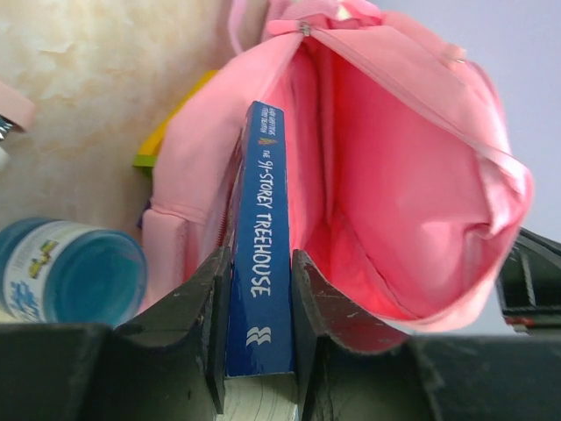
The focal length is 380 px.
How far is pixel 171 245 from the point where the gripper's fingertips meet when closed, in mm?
97

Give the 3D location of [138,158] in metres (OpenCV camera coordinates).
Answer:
(-0.115, -0.042, 0.301)

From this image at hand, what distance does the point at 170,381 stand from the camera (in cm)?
5.3

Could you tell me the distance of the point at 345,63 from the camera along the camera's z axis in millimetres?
491

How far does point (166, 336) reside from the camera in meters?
0.07

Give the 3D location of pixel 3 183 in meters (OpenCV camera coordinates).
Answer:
(-0.163, -0.016, 0.213)

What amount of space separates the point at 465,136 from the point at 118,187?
256 mm

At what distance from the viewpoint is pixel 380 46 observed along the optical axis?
0.30m

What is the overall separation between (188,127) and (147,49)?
0.10 metres

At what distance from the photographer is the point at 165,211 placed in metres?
0.24

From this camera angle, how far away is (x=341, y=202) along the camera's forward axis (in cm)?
58.9

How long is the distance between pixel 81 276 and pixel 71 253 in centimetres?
1.4

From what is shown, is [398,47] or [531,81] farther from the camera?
[531,81]

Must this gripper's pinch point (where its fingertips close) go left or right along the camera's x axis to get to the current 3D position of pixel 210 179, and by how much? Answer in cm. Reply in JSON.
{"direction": "left", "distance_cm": 3.9}

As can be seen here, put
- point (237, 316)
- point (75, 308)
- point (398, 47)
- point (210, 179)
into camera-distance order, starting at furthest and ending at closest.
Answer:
point (398, 47), point (210, 179), point (75, 308), point (237, 316)

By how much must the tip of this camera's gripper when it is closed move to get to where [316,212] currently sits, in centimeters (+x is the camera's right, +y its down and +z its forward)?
(6.2, -1.6, 42.8)

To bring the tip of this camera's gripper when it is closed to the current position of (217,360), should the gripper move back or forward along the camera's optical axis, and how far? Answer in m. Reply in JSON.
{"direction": "back", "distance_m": 0.054}

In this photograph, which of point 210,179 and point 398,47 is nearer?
point 210,179

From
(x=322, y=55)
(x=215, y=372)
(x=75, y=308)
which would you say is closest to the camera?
(x=215, y=372)

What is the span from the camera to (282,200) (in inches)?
6.52

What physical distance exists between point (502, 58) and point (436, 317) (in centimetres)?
59.4

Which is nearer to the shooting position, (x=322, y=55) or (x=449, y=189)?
(x=449, y=189)

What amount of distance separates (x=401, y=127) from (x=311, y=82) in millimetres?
212

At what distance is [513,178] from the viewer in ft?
0.89

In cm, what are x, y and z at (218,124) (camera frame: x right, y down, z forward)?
(-4.1, -5.7, 24.9)

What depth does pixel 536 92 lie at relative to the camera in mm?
709

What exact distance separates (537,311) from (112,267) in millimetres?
340
